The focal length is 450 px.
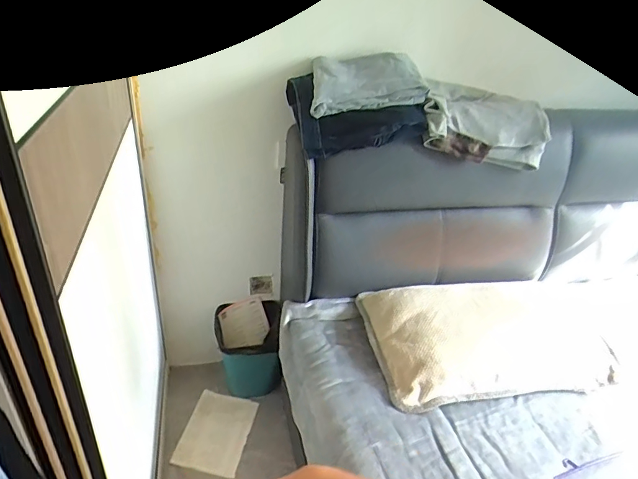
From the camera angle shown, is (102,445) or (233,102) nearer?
(102,445)

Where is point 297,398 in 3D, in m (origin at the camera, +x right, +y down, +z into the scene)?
(-0.062, 0.460, 1.303)

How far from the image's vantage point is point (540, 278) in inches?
63.08

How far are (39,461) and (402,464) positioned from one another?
730 mm

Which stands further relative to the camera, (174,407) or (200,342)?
(200,342)

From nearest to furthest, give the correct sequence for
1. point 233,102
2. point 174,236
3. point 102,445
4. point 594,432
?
point 102,445 → point 594,432 → point 233,102 → point 174,236

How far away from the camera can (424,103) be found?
3.926 feet

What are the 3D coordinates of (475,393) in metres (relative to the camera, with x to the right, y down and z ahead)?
(0.413, 0.408, 1.192)

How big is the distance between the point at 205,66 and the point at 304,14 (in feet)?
1.271

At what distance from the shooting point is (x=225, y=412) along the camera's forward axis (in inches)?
62.33

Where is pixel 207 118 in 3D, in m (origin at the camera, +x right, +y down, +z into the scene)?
(-0.377, -0.408, 1.525)

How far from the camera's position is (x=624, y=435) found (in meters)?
1.141

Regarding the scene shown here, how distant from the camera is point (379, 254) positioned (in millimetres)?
1412

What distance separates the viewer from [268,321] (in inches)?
66.84

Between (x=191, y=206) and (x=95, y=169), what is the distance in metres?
0.892

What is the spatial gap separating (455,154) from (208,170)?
0.848 meters

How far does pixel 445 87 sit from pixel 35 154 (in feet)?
3.853

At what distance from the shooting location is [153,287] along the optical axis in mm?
1406

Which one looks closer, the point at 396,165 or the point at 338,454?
the point at 338,454

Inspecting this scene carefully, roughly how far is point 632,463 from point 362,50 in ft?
4.068

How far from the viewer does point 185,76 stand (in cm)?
146.3

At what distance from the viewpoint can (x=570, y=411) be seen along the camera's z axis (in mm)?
1201

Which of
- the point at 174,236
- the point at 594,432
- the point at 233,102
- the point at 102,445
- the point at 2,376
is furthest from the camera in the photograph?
the point at 174,236
